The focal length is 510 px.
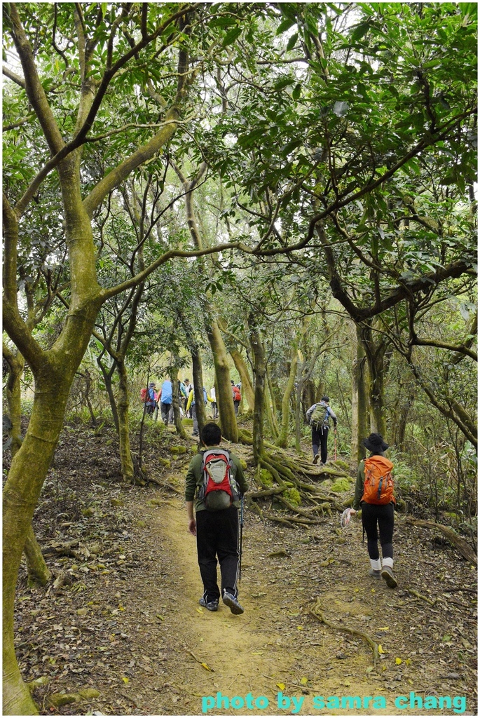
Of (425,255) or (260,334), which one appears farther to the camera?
(260,334)

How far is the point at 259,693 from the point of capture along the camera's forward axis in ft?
14.2

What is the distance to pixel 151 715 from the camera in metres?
3.77

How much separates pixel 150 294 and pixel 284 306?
4.44m

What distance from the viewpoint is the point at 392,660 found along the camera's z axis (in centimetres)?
473

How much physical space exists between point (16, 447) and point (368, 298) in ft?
16.9

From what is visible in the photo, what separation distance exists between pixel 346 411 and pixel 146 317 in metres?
11.5

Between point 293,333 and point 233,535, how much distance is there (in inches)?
499

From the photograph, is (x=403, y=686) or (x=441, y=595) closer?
(x=403, y=686)

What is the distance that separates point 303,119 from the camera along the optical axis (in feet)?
14.2

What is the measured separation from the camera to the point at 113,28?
3611 mm

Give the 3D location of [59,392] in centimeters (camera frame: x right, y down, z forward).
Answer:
(-132, 24, 373)

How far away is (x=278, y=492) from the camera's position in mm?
10758

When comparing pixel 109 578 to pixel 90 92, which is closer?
pixel 90 92

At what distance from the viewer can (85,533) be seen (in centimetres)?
748

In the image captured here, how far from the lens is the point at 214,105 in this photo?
827 centimetres

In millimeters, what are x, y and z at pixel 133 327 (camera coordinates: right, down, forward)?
(-1984, -581, 9477)

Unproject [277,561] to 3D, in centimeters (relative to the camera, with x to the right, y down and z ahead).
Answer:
(60, 320, 806)

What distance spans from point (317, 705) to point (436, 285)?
4.12m

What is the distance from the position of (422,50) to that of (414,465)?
805cm

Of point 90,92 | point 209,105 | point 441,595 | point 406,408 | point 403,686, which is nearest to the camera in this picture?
point 403,686

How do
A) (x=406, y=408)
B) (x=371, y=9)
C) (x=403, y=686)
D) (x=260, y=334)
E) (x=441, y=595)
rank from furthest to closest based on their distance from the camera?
1. (x=260, y=334)
2. (x=406, y=408)
3. (x=441, y=595)
4. (x=403, y=686)
5. (x=371, y=9)

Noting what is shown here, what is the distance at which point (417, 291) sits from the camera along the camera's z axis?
5559mm
